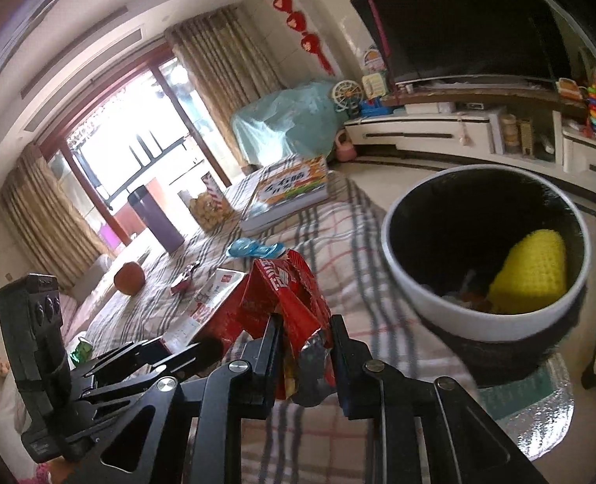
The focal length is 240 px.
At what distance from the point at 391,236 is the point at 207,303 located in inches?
6.34

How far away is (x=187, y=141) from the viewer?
3.404 metres

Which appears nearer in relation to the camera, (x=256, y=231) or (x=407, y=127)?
(x=256, y=231)

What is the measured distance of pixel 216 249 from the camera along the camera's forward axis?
430 mm

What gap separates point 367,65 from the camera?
145.7 centimetres

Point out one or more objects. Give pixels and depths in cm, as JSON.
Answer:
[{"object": "bin", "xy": [482, 315], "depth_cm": 10.2}, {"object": "red wrapper", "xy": [294, 303], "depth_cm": 8.8}]

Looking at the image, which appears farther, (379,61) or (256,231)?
(379,61)

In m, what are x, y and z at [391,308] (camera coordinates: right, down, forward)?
(0.065, 0.045, 0.155)

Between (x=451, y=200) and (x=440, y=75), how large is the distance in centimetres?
134.8

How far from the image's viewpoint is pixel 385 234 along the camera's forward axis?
0.652 ft

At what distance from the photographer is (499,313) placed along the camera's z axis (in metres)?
0.162

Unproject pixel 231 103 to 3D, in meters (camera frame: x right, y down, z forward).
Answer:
(-0.716, -1.491, 2.204)

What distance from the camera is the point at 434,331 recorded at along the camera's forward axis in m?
0.136

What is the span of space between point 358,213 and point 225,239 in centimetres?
26.6

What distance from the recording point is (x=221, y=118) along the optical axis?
219.6cm

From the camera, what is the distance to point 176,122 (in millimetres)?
3160

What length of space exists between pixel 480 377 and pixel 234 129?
2.592m
